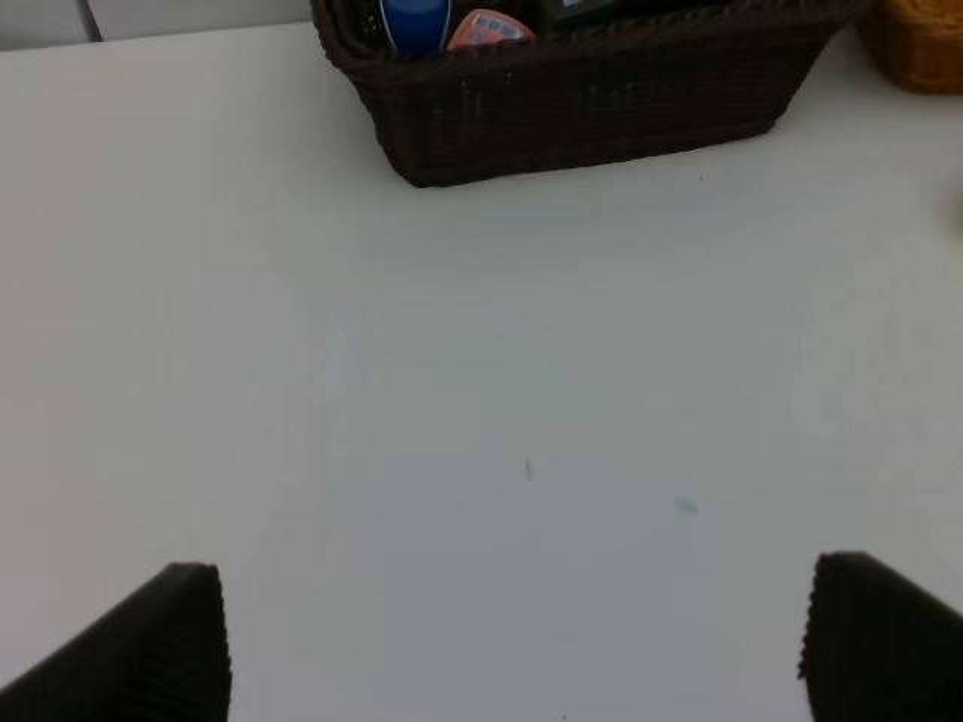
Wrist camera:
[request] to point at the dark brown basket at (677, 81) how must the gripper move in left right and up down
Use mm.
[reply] To center the dark brown basket at (677, 81) on the tool axis, the gripper moves 93 millimeters to the right and 27 millimeters up.
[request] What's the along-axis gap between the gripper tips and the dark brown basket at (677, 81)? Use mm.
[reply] Projected onto the approach axis, the distance from the fingertips to the dark brown basket at (677, 81) comes to 379 millimeters.
